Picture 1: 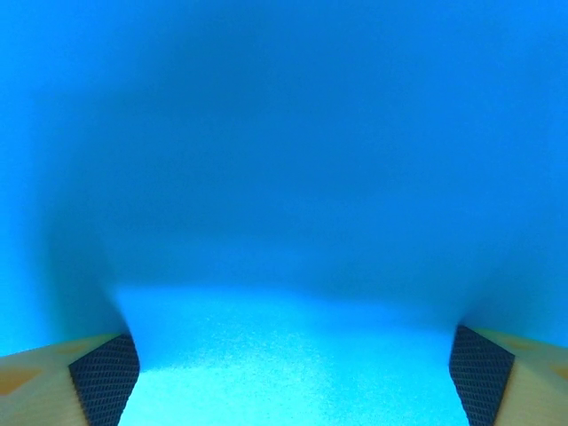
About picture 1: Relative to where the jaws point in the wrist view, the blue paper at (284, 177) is 0.05 m up.
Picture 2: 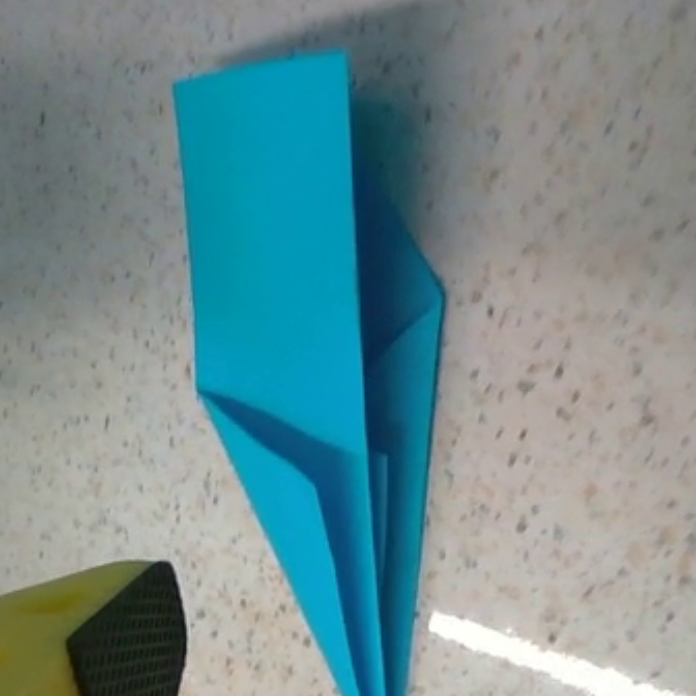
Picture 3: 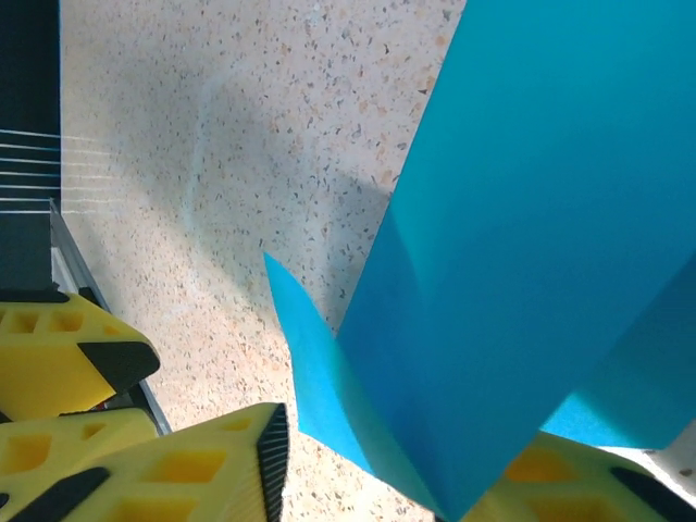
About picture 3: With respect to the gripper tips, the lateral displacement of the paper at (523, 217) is 0.04 m right.
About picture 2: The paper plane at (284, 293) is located 0.14 m from the end effector's fingertips.
